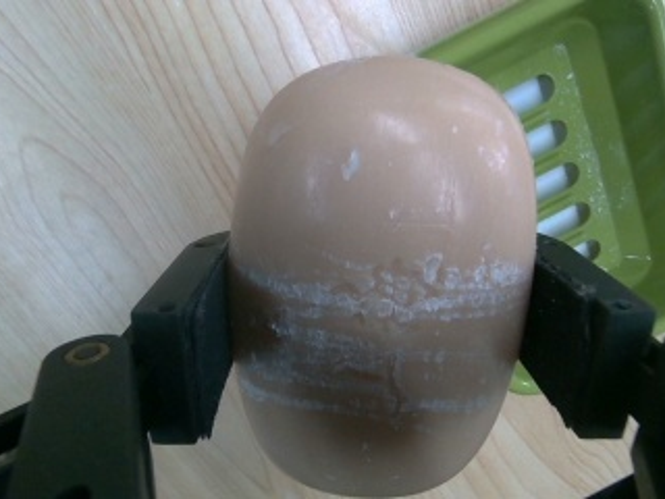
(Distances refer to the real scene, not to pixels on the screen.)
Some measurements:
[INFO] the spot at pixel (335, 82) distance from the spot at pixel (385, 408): 5.8 cm
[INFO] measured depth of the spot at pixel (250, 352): 8.7 cm
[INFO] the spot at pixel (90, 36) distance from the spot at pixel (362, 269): 13.1 cm
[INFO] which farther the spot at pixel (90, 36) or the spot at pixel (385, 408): the spot at pixel (90, 36)
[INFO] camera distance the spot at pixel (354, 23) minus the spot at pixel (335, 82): 7.8 cm
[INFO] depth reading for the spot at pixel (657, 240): 16.8 cm
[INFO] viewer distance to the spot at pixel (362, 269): 7.3 cm
